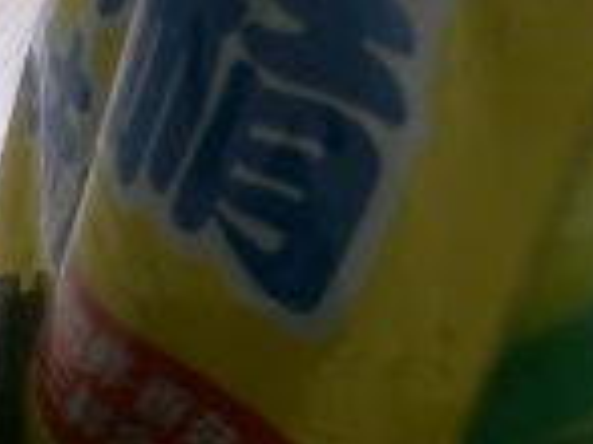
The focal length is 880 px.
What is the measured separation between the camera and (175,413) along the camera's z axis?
0.064m

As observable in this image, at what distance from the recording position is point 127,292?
0.212 feet

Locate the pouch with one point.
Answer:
(361,264)

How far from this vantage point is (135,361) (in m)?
0.065

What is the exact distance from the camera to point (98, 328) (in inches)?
2.61

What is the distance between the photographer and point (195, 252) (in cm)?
6.2
